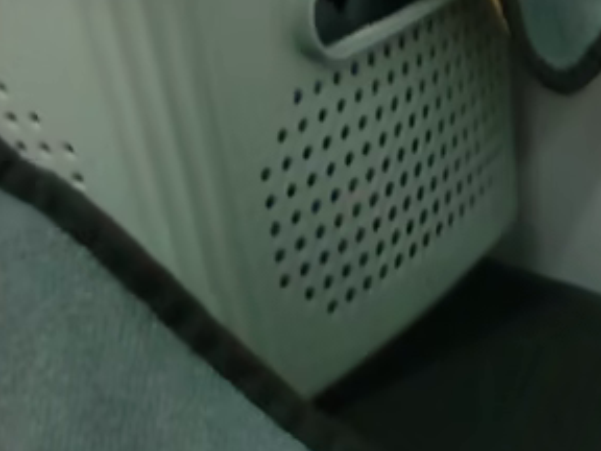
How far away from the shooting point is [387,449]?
17.69 inches

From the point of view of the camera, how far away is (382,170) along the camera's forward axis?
481mm

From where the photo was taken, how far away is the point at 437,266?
52.6 cm

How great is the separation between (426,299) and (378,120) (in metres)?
0.090

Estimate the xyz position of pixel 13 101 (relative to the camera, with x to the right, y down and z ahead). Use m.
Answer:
(-0.093, -0.040, 0.426)

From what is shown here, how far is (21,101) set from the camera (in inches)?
16.69

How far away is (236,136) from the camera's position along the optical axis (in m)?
0.420

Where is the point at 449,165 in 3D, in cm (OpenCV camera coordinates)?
(6.1, -2.4, 51.9)

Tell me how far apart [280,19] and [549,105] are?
0.192m

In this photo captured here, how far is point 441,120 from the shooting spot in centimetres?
50.8

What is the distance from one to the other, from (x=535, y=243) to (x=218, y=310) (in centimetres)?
22.3

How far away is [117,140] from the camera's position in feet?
1.359

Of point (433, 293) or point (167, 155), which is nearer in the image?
point (167, 155)

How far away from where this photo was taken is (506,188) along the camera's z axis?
1.872 ft

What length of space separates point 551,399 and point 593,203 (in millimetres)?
148

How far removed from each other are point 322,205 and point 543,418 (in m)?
0.112

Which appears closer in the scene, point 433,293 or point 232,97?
point 232,97

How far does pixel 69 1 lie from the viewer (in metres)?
0.393

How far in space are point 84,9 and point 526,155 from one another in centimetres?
26.3

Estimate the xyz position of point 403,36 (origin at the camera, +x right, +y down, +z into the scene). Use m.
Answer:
(0.038, -0.070, 0.474)
